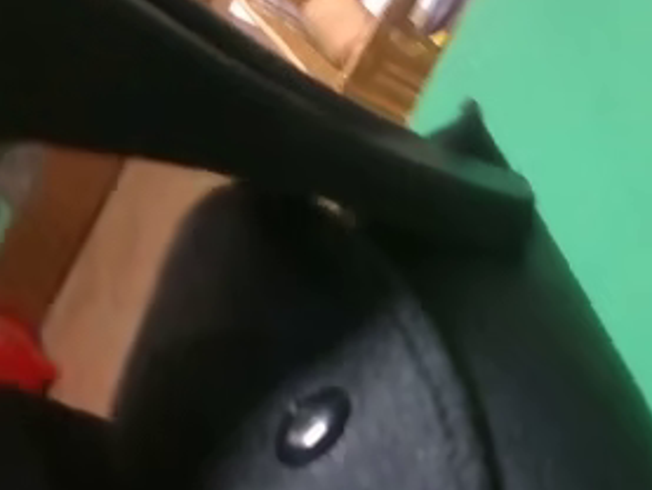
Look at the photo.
What's the range from the camera to pixel (290, 121)?
=> 15.0 centimeters
What's the range from the camera to pixel (591, 12)?
=> 62.5 centimeters
What's the range from the camera to pixel (620, 213)?
=> 53.5 centimeters
What's the range from the camera to pixel (634, 36)?
=> 58.6 centimeters
What's the range from the camera to pixel (568, 100)?
=> 60.6 centimeters
What's the range from the camera to pixel (594, 144)?
=> 57.3 centimeters
